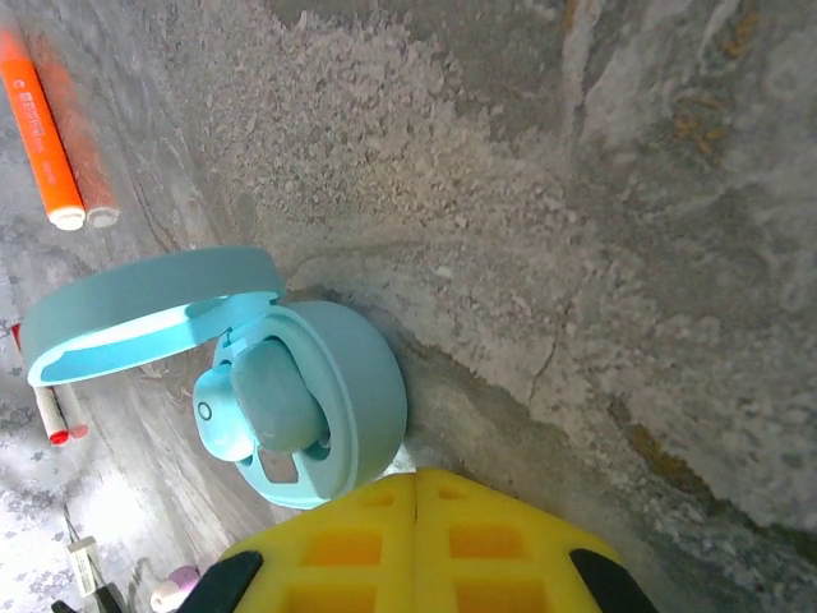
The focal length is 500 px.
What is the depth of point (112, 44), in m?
0.18
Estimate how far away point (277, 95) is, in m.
0.11
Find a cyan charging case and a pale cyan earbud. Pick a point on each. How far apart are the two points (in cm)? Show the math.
Cyan charging case: pixel (345, 383), depth ≈ 8.3 cm
Pale cyan earbud: pixel (262, 390), depth ≈ 8.7 cm
Difference across the image ≈ 1.5 cm
Depth difference = 8.7 - 8.3 = 0.4 cm
Distance = √(difference across the image² + depth difference²) = √(1.5² + 0.4²) = 1.6 cm
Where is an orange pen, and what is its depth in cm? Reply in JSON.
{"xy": [45, 128], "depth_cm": 25.4}
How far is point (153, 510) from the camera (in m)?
0.28
